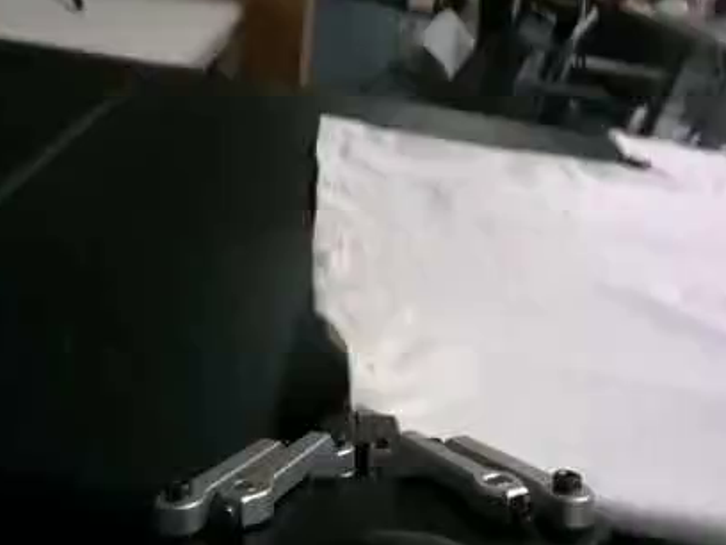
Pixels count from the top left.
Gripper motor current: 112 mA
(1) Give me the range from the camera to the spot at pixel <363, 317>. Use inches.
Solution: 14.1 inches.
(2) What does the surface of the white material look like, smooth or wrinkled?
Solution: It looks wrinkled, especially along its left edge.
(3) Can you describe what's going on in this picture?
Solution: A metallic robot gripper is at the edge of a wrinkled white piece of material that lies on a dark surface, with a blurry, cluttered room behind.
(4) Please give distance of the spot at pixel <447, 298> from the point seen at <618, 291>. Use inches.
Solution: 5.4 inches.
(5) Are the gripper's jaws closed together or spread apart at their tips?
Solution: The jaws are closed together at their tips.
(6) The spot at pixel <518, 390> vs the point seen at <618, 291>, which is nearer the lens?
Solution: The spot at pixel <518, 390>.
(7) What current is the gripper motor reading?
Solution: The gripper motor current reads 112 mA.
